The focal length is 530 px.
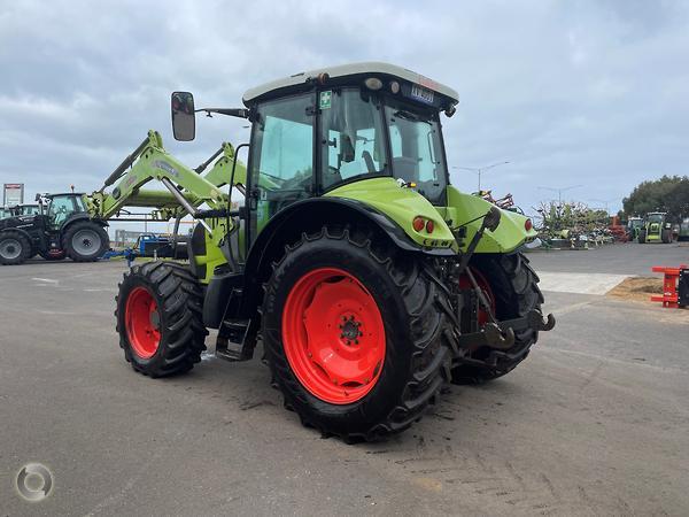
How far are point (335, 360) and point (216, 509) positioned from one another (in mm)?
1387

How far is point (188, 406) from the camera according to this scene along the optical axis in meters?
4.21

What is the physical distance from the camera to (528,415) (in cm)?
414

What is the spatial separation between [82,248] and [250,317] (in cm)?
1820

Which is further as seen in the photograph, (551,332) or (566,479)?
(551,332)

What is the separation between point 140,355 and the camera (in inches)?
204

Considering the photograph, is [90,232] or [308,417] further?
[90,232]

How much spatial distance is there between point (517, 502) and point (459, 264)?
1628mm

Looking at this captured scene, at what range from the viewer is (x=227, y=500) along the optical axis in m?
2.77

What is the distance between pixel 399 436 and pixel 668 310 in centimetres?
855

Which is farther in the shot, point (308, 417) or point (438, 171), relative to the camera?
point (438, 171)

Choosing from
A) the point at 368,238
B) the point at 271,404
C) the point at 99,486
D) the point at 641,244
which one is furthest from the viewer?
the point at 641,244

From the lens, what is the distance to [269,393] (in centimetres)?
452

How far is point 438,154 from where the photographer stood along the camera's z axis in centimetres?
471

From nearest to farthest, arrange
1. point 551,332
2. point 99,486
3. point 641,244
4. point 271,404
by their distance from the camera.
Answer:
point 99,486 → point 271,404 → point 551,332 → point 641,244

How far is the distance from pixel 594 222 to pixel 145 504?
43.7 meters

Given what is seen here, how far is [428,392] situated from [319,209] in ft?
4.85

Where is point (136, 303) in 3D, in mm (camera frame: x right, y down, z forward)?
(-2115, 460, 5367)

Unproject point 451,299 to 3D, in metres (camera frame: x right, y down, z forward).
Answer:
(0.77, 0.29, 3.80)

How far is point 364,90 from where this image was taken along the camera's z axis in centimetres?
391

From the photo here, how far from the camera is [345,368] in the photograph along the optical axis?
375 centimetres

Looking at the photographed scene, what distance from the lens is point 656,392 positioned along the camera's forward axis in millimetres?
4871

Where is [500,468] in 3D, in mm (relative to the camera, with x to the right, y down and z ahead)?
(935, 1259, 3178)
